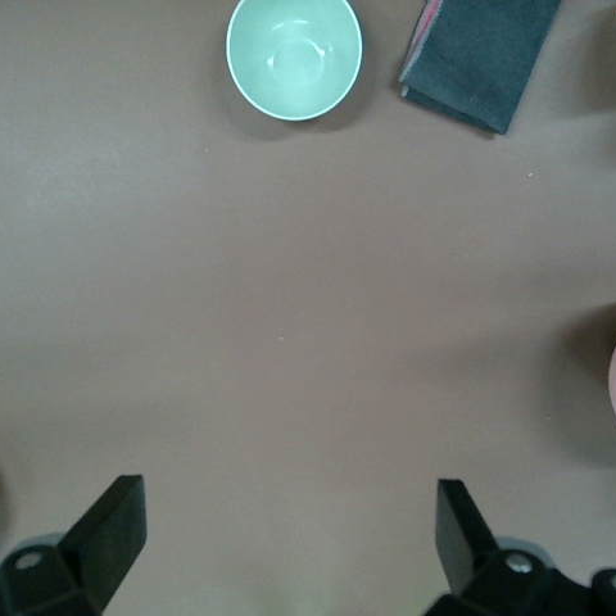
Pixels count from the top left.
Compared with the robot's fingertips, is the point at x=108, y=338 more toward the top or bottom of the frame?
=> top
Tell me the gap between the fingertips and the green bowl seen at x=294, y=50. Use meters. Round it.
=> 0.44
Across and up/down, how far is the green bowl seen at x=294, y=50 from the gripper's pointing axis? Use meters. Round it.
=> left: 0.02, then up: 0.27
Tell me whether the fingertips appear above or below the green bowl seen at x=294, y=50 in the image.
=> below
